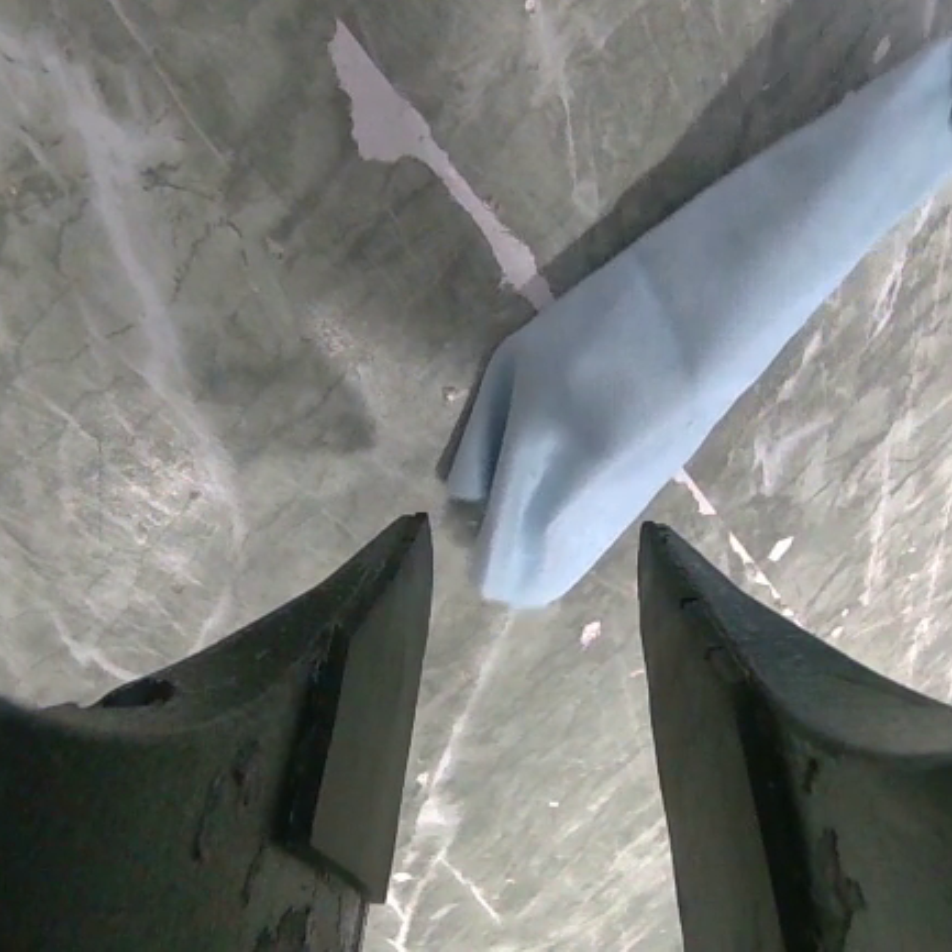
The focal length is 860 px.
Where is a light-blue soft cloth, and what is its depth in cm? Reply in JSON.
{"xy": [610, 390], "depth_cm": 15.9}
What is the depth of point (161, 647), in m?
0.166
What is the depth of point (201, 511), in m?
0.153
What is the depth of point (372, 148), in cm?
13.1
